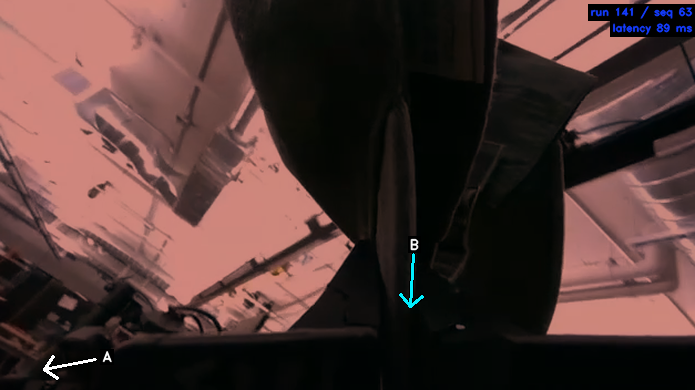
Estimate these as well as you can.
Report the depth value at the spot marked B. 2.9 inches
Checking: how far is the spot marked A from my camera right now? 18.7 inches
